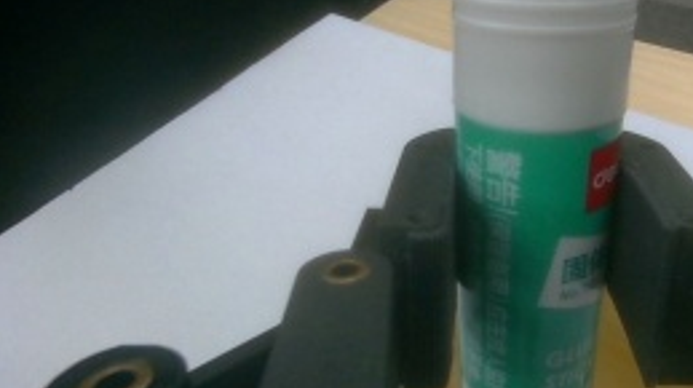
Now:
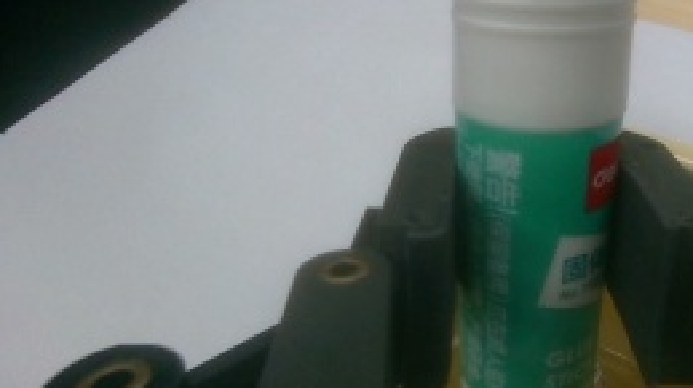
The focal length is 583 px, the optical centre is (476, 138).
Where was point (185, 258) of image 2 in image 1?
[227, 313]
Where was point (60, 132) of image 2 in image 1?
[117, 191]
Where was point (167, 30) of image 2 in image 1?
[215, 102]
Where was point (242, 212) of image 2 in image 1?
[279, 273]
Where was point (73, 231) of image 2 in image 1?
[126, 283]
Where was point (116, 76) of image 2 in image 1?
[168, 142]
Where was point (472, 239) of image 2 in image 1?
on the gripper
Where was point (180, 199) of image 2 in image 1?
[224, 258]
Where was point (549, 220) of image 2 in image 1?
moved
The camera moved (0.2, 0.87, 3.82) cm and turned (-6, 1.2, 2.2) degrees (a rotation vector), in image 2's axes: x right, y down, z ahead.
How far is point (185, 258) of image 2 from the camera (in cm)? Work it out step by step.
Same point in image 1: (227, 313)
Lens distortion: small
Corrected for the turn = (227, 313) rotated by (6, -1.2, -2.2) degrees = (225, 259)
Disparity in x = 225 - 185 = 40 px
Pixels from centre = 225 - 476 = -251 px
Depth = (focal length * move right - pixels from centre * move ahead) / disparity = (583 * 0.2 - (-251) * 3.82) / 40 = (116.6 - (-958.82)) / 40 = 1075.42 / 40 = 26.9 cm
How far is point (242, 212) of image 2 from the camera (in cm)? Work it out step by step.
Same point in image 1: (279, 273)
Lens distortion: small
Corrected for the turn = (279, 273) rotated by (6, -1.2, -2.2) degrees = (273, 218)
Disparity in x = 273 - 242 = 31 px
Pixels from centre = 273 - 476 = -203 px
Depth = (focal length * move right - pixels from centre * move ahead) / disparity = (583 * 0.2 - (-203) * 3.82) / 31 = (116.6 - (-775.46)) / 31 = 892.06 / 31 = 28.8 cm
